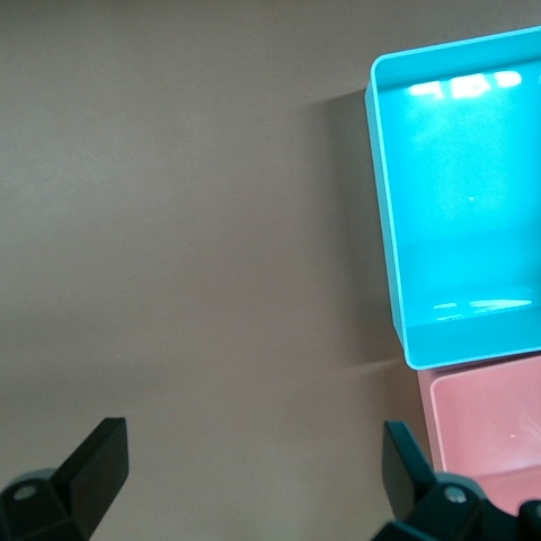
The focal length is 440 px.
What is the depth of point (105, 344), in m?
0.572
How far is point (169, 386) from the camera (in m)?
0.585
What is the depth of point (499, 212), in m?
0.534
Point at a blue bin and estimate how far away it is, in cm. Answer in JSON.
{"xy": [502, 132], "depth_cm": 51.3}
